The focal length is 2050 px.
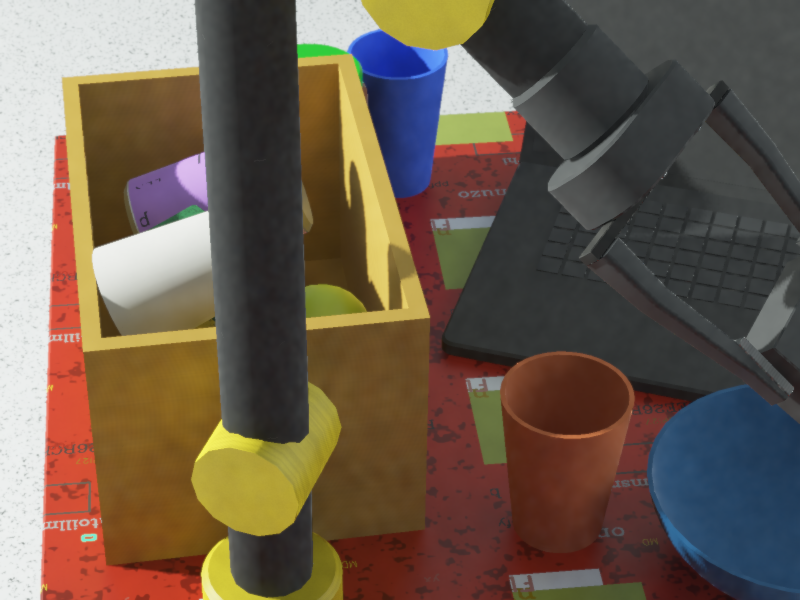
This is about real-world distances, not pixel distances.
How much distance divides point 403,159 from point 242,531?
47.6 cm

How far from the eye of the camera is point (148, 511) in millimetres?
1242

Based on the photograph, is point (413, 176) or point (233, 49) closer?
point (233, 49)

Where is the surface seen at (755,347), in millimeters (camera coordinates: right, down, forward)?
(169, 23, 970)

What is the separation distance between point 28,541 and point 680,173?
0.974 metres

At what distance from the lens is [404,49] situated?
1.568 meters

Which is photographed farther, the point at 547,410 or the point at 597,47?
the point at 547,410

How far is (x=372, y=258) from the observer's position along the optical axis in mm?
1333

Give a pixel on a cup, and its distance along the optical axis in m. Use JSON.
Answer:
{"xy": [558, 465], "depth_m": 1.219}

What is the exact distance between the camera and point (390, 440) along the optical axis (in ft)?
4.071

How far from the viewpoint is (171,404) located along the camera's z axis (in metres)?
1.194

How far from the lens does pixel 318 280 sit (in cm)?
149.1

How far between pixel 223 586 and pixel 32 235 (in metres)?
1.548

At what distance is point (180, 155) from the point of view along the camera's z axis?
4.708 feet

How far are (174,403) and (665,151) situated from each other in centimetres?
38.3

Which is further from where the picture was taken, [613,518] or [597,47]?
[613,518]

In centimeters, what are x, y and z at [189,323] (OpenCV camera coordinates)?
(-12.6, 1.4, 122.1)

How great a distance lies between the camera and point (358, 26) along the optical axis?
3.119 metres
